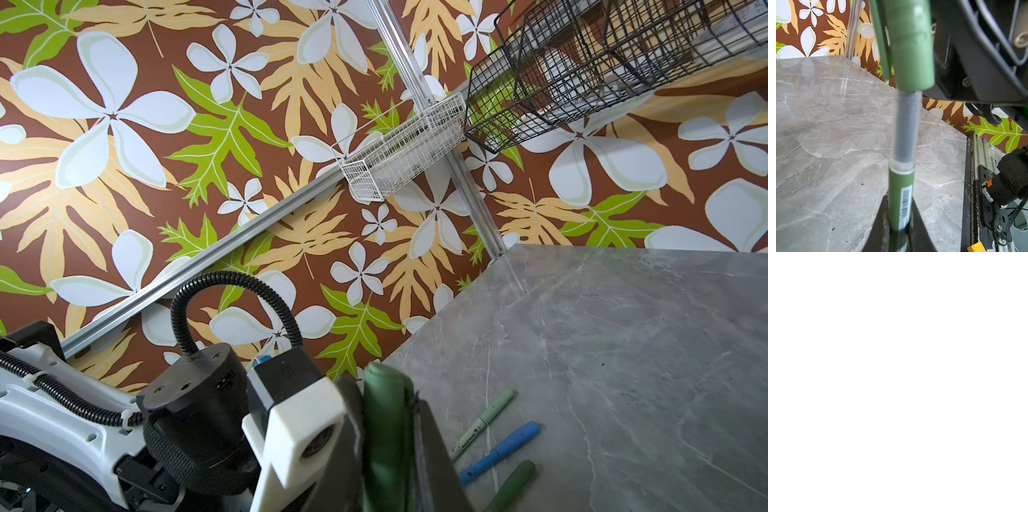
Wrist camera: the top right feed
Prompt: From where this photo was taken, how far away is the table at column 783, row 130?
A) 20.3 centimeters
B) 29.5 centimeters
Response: B

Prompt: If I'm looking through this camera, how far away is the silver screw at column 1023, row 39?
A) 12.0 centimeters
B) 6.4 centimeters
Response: B

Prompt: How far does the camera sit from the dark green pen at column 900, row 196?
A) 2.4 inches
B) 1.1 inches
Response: A

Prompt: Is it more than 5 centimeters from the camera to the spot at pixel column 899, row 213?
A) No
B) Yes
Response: B

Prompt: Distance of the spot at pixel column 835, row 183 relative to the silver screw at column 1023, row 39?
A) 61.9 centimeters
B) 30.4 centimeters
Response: B

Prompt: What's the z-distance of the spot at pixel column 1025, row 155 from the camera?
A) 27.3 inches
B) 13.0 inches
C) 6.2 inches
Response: B

